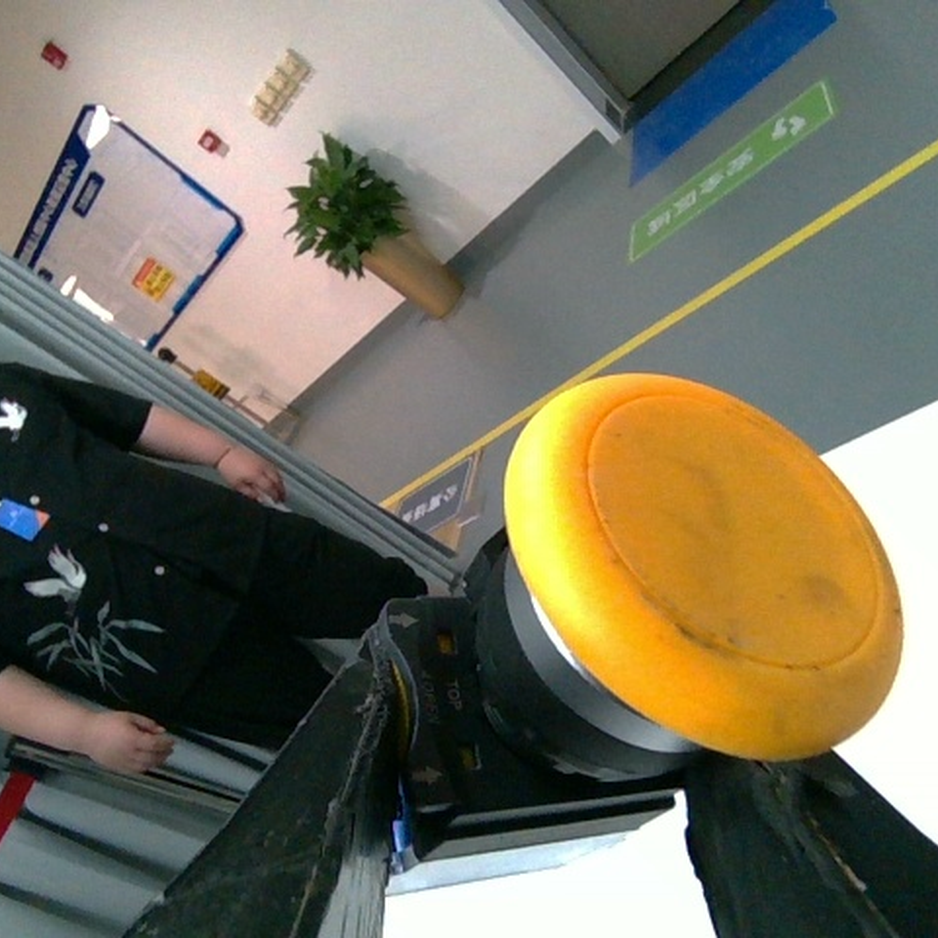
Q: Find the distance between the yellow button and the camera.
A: 0.067 m
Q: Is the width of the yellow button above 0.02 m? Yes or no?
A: yes
